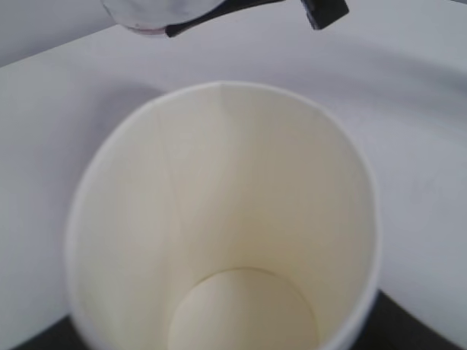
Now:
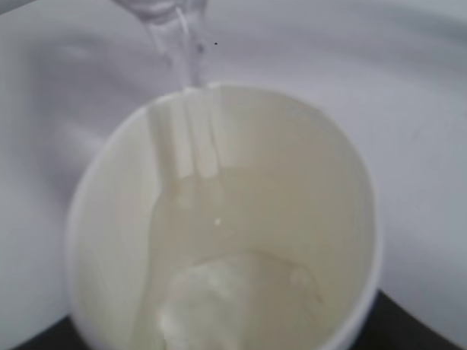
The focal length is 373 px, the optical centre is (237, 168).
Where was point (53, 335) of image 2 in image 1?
on the gripper
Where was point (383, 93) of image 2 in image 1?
[393, 137]
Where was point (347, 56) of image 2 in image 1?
[359, 102]
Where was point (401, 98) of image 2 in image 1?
[411, 143]
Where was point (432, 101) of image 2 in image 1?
[440, 147]
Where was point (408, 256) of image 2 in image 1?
[418, 297]
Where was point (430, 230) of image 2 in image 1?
[439, 272]
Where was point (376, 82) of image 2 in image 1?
[386, 127]
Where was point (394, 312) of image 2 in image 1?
on the gripper
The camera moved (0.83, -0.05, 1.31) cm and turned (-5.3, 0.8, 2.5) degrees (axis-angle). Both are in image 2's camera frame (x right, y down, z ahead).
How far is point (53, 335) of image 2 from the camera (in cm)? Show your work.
Match in image 1: it moves with the camera, so can't triangulate
Estimated depth ≈ 7.4 cm
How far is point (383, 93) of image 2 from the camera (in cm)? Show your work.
Match in image 1: (393, 137)
Lens distortion: small
Without the rotation = (393, 137) rotated by (5.3, -0.8, -2.5) degrees = (387, 95)
Disparity in x = 387 - 383 = 4 px, too small to triangulate
Estimated depth ≈ 30.2 cm
